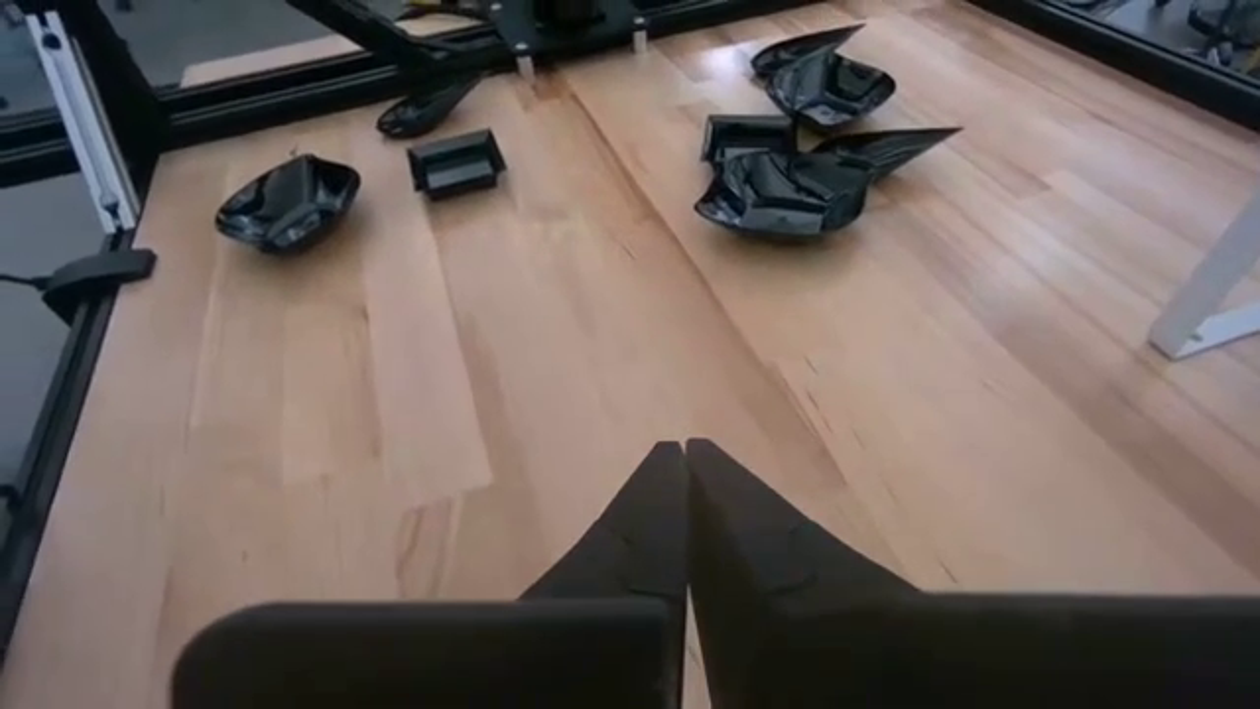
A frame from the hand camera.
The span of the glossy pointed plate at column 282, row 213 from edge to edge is 0.08 meters.
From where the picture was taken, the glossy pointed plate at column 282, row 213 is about 0.40 meters away.
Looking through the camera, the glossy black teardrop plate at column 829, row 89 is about 0.47 meters away.
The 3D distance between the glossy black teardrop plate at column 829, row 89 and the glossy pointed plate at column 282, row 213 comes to 0.39 meters.
